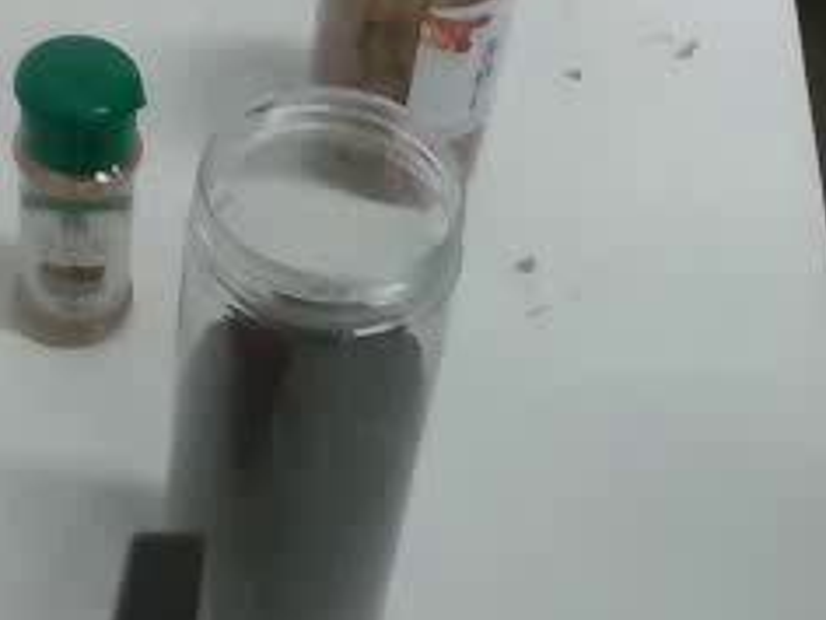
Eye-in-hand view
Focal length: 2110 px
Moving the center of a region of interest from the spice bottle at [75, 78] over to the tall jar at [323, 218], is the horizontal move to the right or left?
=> right
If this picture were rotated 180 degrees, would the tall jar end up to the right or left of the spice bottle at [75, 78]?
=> left
